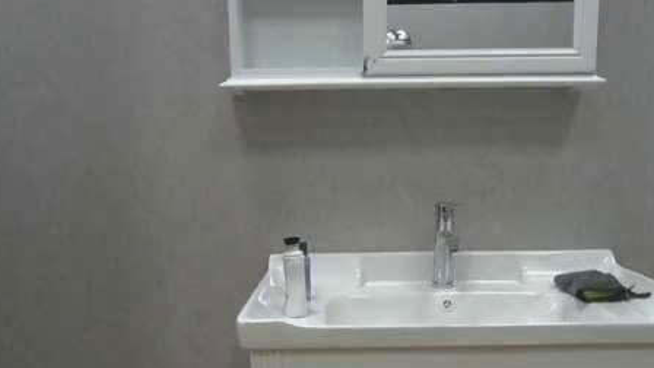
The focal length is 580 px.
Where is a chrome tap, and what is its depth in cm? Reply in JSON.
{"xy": [445, 243], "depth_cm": 126.6}
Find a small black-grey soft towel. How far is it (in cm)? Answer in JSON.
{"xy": [596, 286], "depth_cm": 114.5}
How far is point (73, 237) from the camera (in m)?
1.35
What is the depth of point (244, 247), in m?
1.35
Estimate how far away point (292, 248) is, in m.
1.01
